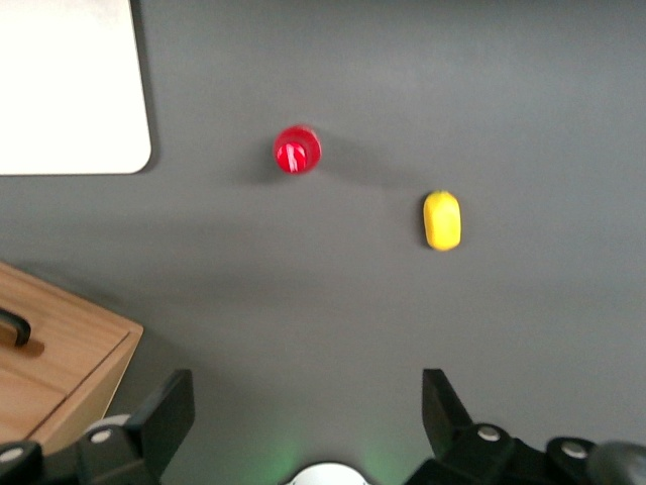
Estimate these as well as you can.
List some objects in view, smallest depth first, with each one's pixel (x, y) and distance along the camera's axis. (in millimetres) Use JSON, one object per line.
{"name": "red cylinder", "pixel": [297, 151], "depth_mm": 347}
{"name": "wooden box", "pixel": [77, 354], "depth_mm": 484}
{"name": "white board", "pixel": [72, 101], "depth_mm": 492}
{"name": "yellow block", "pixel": [442, 219], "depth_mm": 507}

